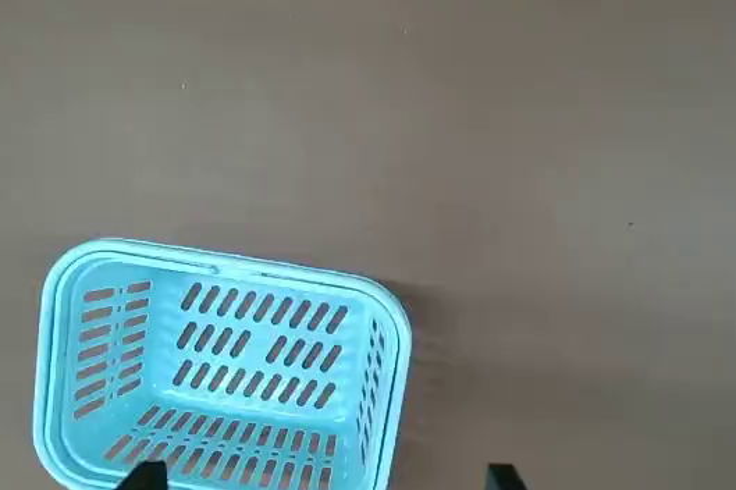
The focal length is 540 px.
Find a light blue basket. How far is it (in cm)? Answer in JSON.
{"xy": [252, 373], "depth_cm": 65.0}
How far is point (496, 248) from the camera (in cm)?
62.5
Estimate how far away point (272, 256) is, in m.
0.633
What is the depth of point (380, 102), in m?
0.608
